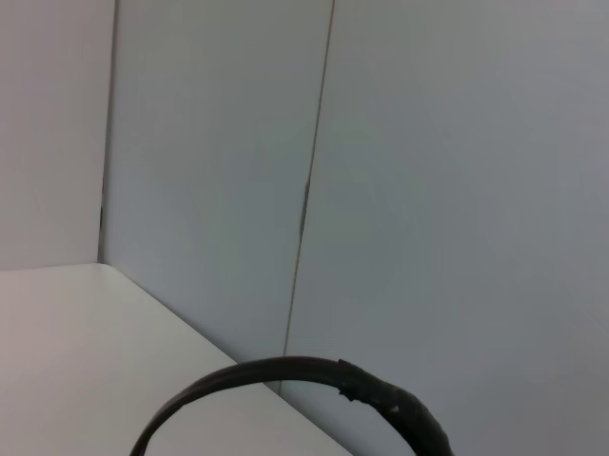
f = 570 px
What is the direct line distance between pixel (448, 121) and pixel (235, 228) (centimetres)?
Best guess: 26.2 centimetres.

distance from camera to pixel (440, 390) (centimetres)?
41.5 centimetres or so.

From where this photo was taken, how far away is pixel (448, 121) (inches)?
Roughly 15.4 inches.

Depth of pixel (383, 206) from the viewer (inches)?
Looks like 17.3 inches.

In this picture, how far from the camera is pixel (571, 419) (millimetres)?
That's 347 millimetres.

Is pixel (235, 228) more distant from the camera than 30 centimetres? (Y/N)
Y.

